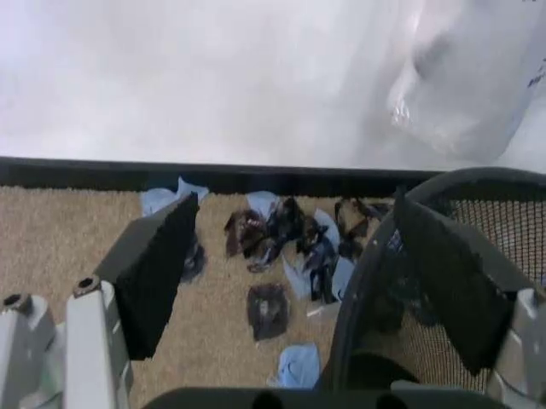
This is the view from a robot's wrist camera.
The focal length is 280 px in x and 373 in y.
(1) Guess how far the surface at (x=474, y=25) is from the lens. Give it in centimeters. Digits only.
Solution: 20.1
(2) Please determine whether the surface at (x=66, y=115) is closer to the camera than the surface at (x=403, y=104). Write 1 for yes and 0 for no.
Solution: 0
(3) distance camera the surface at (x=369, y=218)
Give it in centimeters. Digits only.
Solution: 46.1
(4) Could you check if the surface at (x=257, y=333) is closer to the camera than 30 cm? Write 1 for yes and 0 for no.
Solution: 0
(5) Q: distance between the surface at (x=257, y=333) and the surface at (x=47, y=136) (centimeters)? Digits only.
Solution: 35.5
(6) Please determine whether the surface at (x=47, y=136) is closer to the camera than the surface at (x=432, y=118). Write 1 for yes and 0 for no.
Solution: 0
